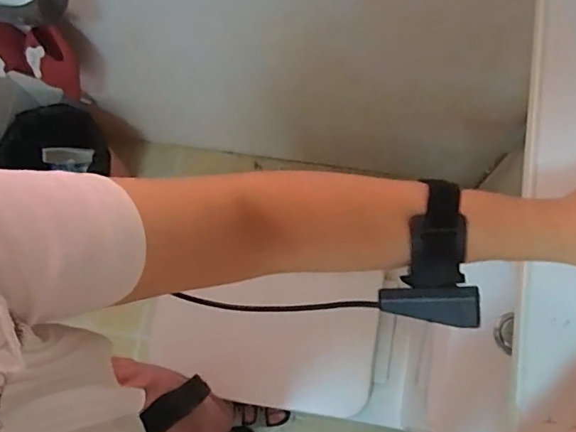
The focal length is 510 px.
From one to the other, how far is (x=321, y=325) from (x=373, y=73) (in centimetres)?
54.4

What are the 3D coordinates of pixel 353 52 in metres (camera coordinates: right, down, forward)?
(0.136, -0.328, 1.032)

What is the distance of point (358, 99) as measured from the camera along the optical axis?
45.17 inches

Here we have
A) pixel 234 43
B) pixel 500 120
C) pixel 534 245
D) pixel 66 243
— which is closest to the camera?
pixel 66 243

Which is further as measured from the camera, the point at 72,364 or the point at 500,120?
the point at 500,120

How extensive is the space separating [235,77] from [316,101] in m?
0.197

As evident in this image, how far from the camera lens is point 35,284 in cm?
23.1

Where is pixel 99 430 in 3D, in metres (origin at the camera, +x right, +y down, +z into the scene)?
(-0.093, 0.107, 0.253)

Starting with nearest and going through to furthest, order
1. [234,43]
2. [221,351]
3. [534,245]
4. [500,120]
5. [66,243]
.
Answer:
[66,243] → [534,245] → [221,351] → [500,120] → [234,43]

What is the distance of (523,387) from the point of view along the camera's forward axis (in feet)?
1.239

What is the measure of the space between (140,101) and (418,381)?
0.927 meters

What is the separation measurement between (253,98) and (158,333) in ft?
2.083

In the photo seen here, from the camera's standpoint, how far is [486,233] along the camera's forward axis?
0.317 meters

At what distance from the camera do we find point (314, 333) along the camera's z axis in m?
0.876

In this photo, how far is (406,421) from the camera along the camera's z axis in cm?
88.8

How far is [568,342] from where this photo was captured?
38.1 centimetres

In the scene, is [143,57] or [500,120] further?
[143,57]

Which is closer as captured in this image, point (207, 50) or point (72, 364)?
point (72, 364)

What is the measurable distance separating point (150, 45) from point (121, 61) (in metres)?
0.097

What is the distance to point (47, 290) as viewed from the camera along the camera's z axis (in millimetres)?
237

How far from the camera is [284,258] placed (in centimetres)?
34.0

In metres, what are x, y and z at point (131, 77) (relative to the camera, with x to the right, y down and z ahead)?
(-0.358, -0.320, 1.222)

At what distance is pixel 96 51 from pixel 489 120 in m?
0.850
